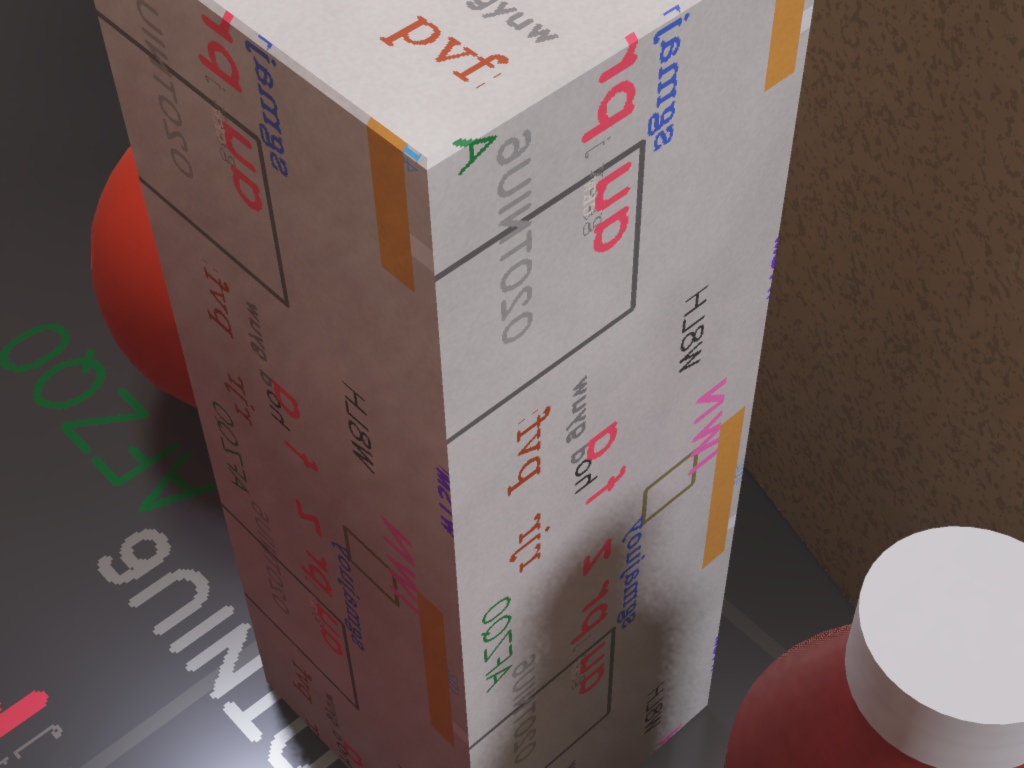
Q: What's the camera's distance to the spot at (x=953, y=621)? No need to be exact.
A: Roughly 21 cm from the viewpoint.
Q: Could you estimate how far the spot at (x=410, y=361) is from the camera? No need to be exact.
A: The spot at (x=410, y=361) sits about 22 cm away.
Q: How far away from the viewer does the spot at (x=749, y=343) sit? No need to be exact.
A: Around 27 cm.
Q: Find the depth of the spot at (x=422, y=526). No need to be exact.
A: Approximately 24 cm.
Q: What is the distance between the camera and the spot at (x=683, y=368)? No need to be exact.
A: That's 26 cm.
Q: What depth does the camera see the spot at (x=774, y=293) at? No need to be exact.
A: That's 36 cm.
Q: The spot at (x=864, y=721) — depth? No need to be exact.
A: It's about 22 cm away.
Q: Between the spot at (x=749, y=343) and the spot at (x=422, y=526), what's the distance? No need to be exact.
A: They're about 7 cm apart.
